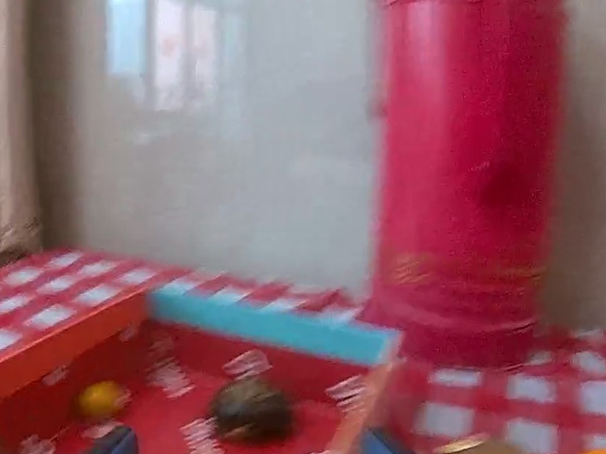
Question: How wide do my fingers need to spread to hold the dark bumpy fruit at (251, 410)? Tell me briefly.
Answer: The dark bumpy fruit at (251, 410): about 4.5 centimetres.

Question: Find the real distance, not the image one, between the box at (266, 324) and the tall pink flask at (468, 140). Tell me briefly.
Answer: Around 17.8 centimetres, point to point.

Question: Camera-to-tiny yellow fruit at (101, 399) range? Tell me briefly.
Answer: Approximately 30.4 centimetres.

